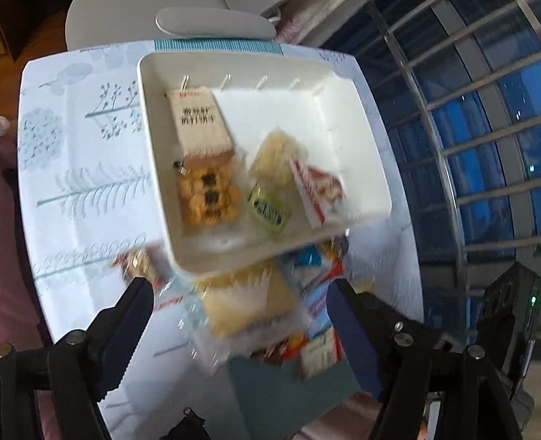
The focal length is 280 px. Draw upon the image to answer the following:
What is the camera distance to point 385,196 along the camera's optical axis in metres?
0.393

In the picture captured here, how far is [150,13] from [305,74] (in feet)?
1.617

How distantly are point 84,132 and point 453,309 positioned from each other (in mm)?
878

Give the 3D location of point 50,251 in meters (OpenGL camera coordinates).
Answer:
(-0.253, -0.040, -0.246)

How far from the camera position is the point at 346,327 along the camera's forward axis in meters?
0.095

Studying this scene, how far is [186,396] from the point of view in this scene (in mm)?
302

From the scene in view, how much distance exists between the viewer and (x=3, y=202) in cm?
39.6

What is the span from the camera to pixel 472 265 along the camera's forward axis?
1.823 ft

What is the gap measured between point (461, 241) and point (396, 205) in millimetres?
231

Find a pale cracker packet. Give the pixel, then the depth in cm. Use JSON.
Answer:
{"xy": [277, 155], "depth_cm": 37.0}

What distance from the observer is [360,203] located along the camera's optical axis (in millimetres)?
437

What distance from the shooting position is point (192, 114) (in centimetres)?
31.7

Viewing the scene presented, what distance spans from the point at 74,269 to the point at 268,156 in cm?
28.6

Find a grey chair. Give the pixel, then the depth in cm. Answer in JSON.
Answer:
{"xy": [148, 9], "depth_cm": 52.2}

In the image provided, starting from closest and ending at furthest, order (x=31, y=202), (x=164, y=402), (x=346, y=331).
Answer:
(x=346, y=331) → (x=31, y=202) → (x=164, y=402)

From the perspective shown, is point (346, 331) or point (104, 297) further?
point (104, 297)

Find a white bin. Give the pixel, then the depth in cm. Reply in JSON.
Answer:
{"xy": [328, 85], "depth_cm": 42.6}

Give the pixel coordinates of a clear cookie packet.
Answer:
[209, 193]

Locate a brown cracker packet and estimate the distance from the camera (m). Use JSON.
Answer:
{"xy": [200, 121], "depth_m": 0.318}

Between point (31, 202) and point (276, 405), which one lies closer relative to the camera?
point (31, 202)

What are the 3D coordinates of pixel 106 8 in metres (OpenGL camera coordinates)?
(-0.408, 0.556, -0.467)

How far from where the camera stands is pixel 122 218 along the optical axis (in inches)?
11.59

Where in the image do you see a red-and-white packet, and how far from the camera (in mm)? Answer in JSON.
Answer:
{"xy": [317, 187], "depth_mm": 362}
